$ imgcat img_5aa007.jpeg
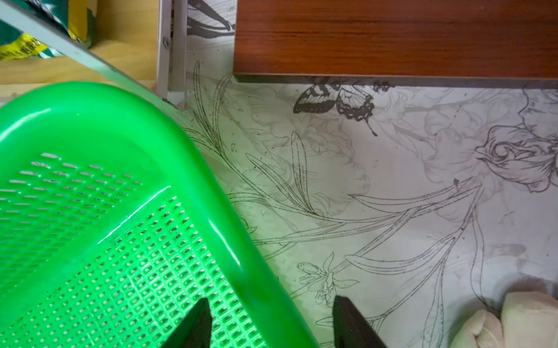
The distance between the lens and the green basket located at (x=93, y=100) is 9.3 centimetres.
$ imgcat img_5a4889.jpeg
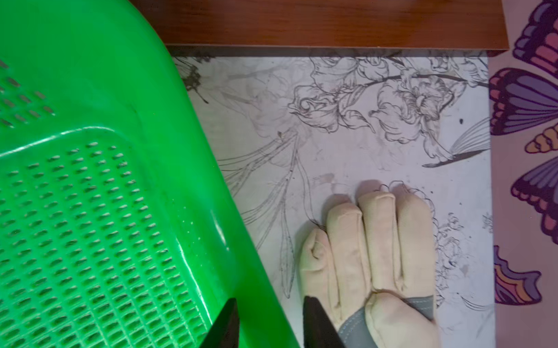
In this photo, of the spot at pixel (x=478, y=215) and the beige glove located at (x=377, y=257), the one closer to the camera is the beige glove located at (x=377, y=257).
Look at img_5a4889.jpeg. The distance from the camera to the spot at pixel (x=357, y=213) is 20.5 centimetres.
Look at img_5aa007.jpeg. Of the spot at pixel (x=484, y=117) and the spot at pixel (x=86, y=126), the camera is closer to the spot at pixel (x=86, y=126).
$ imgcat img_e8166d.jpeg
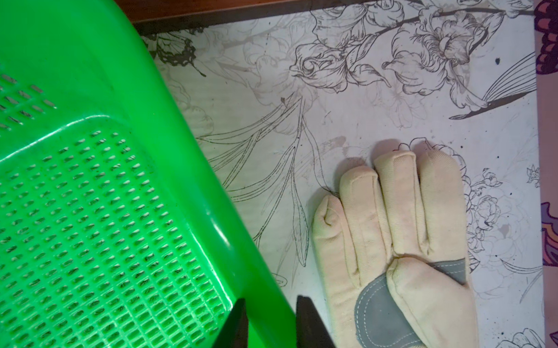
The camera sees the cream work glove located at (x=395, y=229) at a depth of 19.6 centimetres.
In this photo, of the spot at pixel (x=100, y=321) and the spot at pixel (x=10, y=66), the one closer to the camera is the spot at pixel (x=10, y=66).
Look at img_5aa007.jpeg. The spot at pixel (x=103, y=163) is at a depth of 12.5 centimetres.
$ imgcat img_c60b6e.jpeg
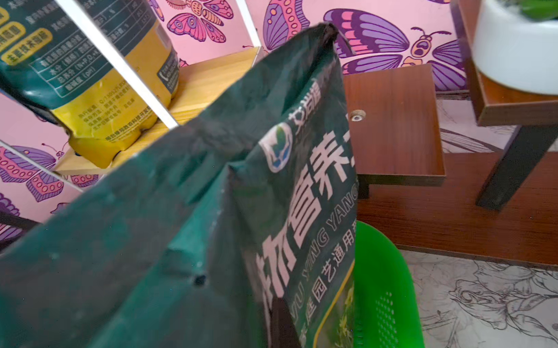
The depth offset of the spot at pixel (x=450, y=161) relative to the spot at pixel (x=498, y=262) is 7.6 centimetres.
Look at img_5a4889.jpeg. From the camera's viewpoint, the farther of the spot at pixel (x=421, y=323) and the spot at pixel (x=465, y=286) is the spot at pixel (x=465, y=286).
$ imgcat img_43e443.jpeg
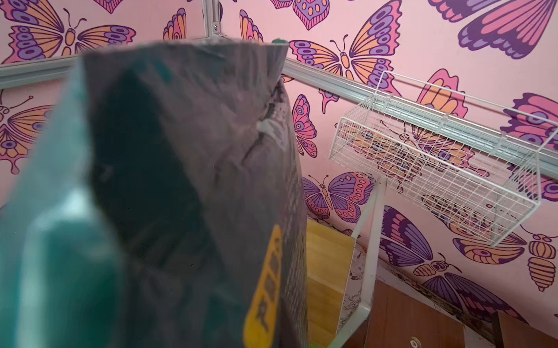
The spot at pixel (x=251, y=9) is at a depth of 61.7 centimetres.
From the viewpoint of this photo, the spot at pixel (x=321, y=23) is 52.7 centimetres away.
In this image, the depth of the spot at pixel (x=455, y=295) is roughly 59.1 centimetres.
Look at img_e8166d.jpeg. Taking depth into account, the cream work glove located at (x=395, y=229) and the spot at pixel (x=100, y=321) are 23.5 centimetres apart.
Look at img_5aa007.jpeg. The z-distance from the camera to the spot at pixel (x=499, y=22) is 16.4 centimetres.
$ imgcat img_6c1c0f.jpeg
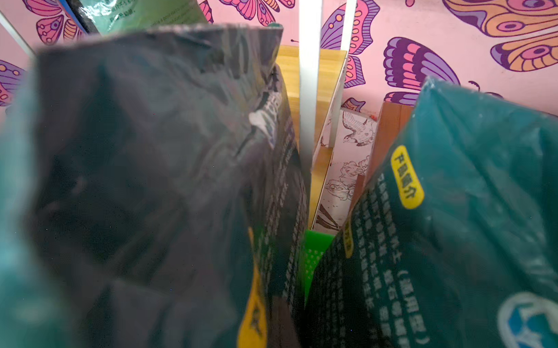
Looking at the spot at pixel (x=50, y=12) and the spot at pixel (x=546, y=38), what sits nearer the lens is the spot at pixel (x=546, y=38).
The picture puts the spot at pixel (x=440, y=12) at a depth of 40.5 centimetres.
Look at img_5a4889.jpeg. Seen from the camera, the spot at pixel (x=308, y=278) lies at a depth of 19.1 centimetres.
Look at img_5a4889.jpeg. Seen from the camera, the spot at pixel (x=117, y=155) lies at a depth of 14.7 centimetres.
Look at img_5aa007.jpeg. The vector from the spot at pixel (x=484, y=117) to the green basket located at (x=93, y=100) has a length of 24.2 centimetres.
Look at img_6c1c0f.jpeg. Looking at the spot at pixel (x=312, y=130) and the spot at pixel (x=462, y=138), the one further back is the spot at pixel (x=312, y=130).
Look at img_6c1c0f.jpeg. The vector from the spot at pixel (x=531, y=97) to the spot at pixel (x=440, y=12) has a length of 20.4 centimetres.
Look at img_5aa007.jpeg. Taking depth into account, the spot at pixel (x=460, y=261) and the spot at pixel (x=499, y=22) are 15.7 centimetres apart.
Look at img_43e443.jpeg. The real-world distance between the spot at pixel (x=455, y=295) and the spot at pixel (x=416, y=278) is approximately 8.7 centimetres.
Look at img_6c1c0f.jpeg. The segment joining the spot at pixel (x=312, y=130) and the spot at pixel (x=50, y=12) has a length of 69.5 centimetres.
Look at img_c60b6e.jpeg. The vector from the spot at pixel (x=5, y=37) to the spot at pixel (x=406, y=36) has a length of 53.2 centimetres.
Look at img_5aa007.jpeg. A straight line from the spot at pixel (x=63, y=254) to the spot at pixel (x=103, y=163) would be 11.5 centimetres long.
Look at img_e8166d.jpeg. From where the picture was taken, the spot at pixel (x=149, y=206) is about 16.4 centimetres away.
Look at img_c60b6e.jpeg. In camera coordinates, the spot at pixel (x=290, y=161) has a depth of 10.9 centimetres.
